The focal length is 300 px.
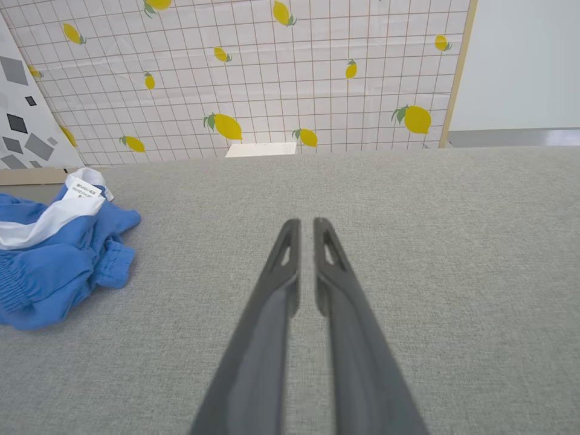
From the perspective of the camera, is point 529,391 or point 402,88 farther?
point 402,88

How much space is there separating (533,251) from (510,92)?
985mm

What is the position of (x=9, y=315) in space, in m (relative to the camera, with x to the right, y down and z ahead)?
(-0.214, 0.075, 0.220)

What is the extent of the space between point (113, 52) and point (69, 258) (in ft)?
2.733

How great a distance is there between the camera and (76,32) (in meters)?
0.774

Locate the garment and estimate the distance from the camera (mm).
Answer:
(39, 250), 223 mm

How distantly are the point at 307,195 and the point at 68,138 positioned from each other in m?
1.053

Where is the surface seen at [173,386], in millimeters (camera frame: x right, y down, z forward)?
(-79, 114, 201)

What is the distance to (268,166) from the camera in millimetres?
418

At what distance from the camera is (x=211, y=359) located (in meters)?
0.211

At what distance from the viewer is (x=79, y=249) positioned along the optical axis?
23.7 cm

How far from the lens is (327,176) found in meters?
0.376

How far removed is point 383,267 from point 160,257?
0.209 meters

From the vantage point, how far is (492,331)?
204mm

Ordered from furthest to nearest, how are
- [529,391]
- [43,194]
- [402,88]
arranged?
[43,194] > [402,88] > [529,391]

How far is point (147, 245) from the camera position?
30.3cm

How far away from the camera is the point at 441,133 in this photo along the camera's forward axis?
2.904 feet

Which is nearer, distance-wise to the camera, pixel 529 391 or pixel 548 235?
pixel 529 391
